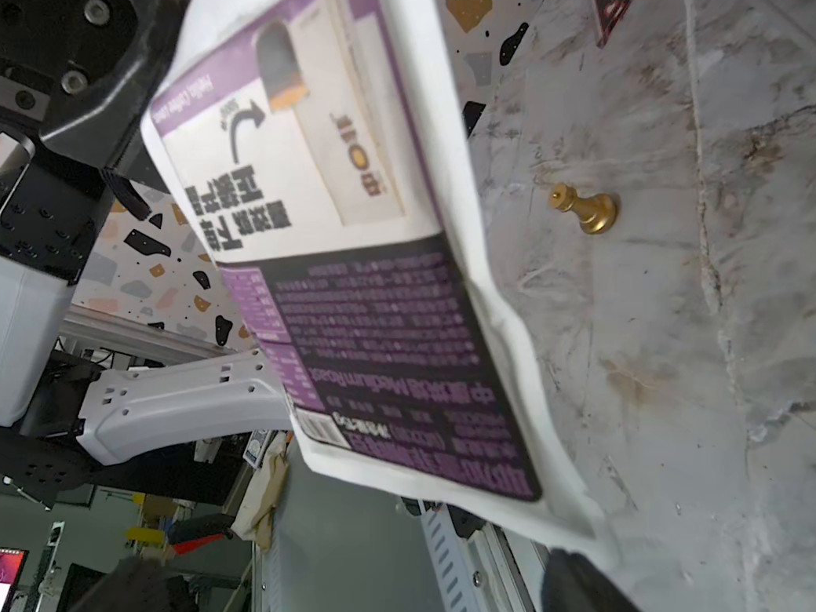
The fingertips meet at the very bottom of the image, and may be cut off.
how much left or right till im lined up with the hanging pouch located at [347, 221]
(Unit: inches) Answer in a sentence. The horizontal offset in the image from the tool tip to the hanging pouch is 0.1 inches left.
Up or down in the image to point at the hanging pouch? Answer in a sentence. In image space, the end effector points at the hanging pouch after moving up.
